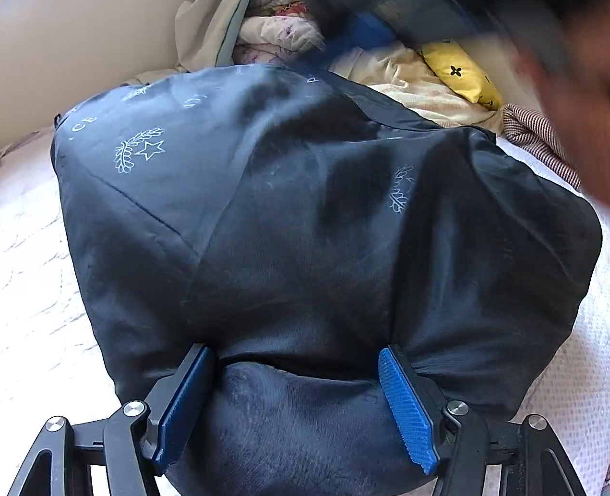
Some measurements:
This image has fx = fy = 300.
**Depth reading at the dark navy garment seen at (314, 217)? Report lengths in cm. No need to be exact. (Use 'None' if it's out of view.)**
11 centimeters.

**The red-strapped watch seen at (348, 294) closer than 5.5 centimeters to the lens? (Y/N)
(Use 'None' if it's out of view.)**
None

